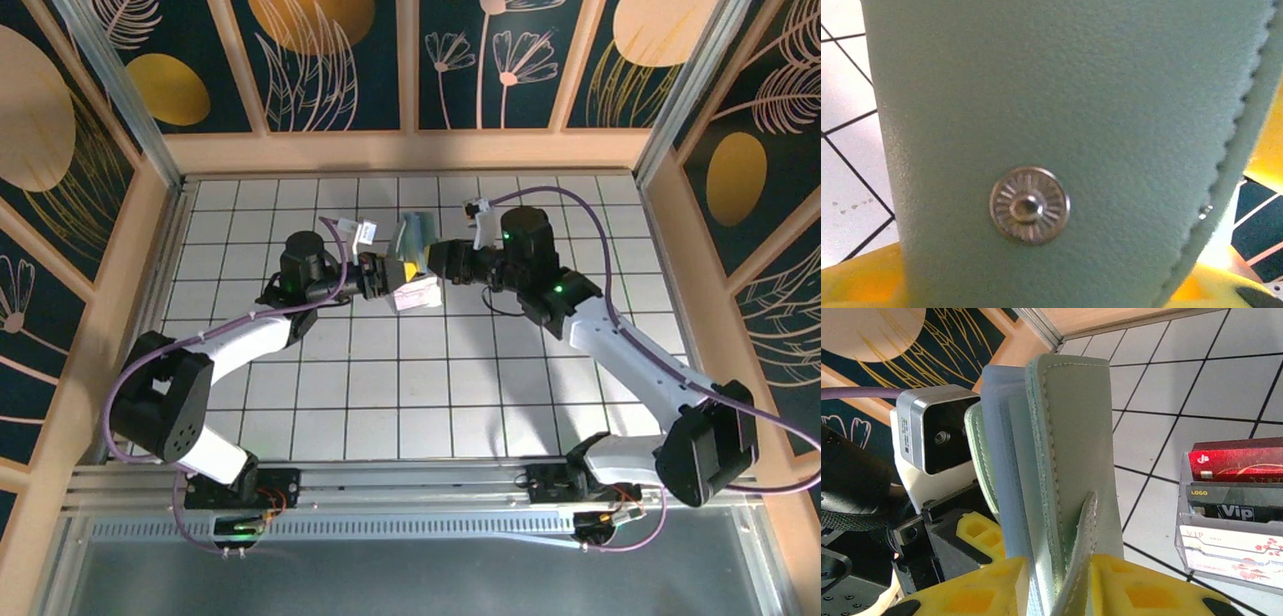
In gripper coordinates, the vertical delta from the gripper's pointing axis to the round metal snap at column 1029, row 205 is 3.9 centimetres up.
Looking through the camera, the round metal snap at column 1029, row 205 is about 5.0 centimetres away.
